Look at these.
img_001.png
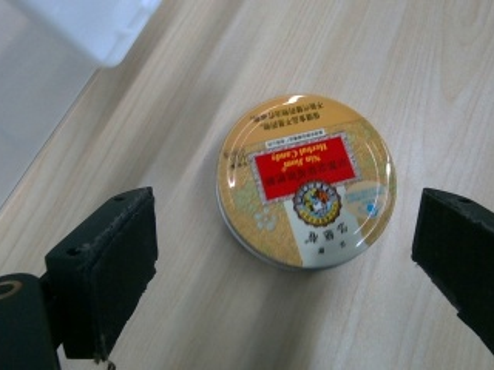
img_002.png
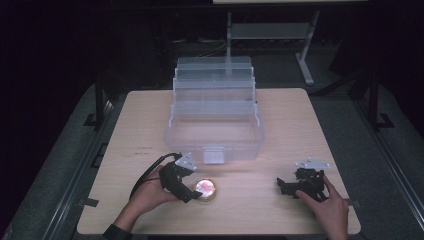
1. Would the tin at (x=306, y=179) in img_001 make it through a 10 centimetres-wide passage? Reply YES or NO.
YES
